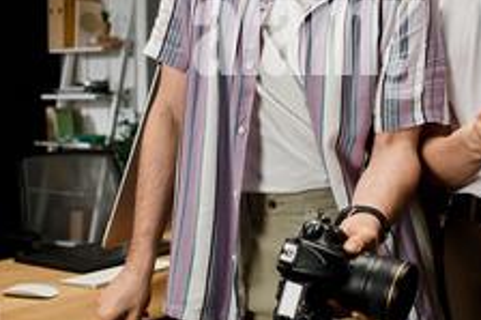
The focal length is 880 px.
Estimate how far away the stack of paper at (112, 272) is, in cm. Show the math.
Endpoints: (62, 283), (169, 261)
True size ≈ 23.5 cm
Size in the image = √((169 - 62)² + (283 - 261)²) = 109 px
Depth = focal length × true size / size in the image = 880 × 23.5 / 109 = 189.7 cm
